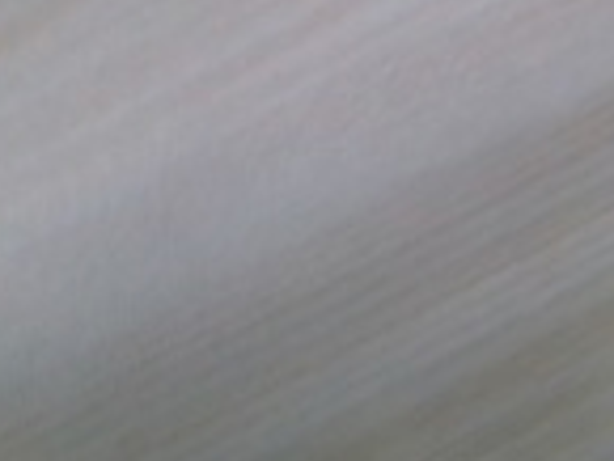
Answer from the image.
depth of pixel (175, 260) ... 14.6 cm
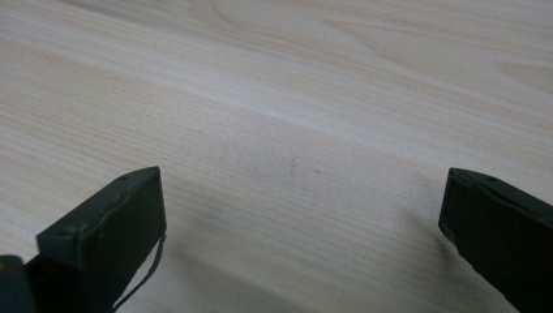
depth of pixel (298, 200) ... 10.7 cm
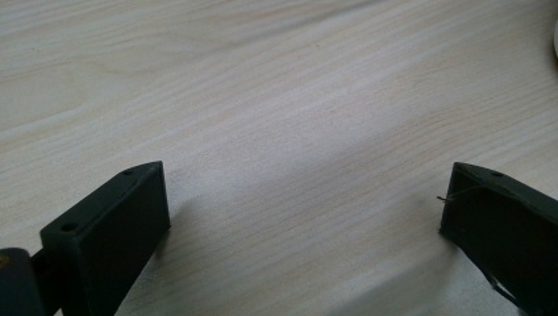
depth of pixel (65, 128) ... 11.7 cm
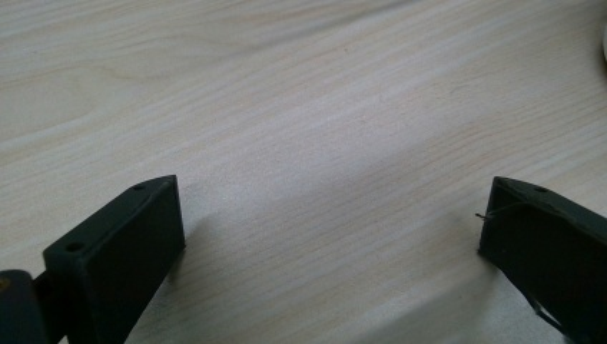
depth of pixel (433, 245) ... 9.8 cm
